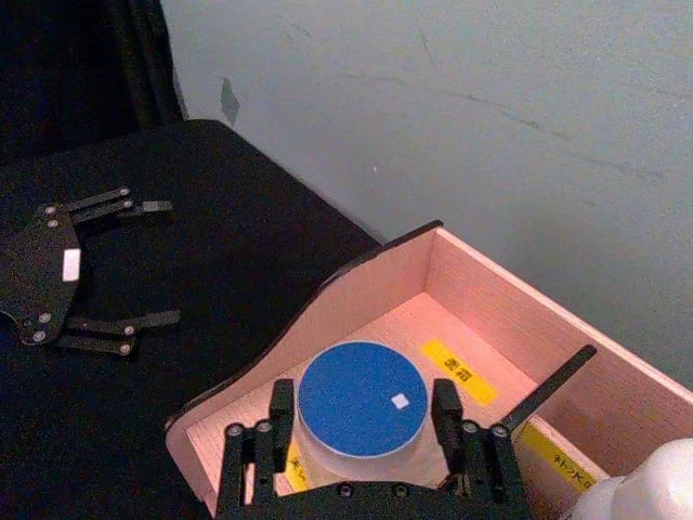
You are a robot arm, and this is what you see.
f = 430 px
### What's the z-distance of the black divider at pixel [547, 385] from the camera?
Approx. 7.3 in

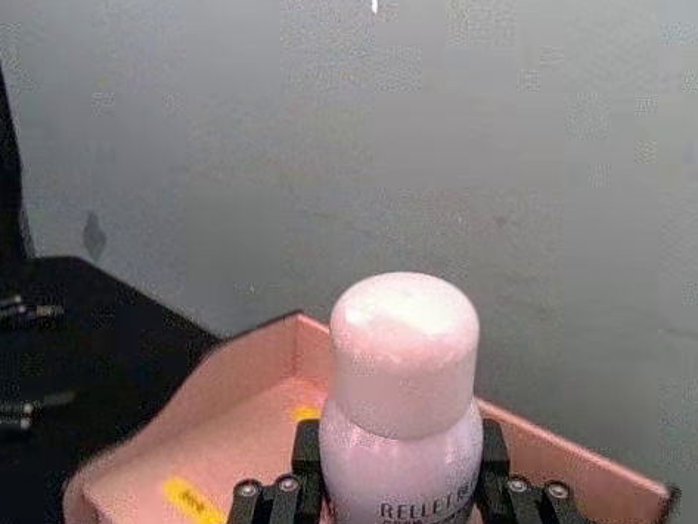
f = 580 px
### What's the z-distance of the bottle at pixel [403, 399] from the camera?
Approx. 4.8 in

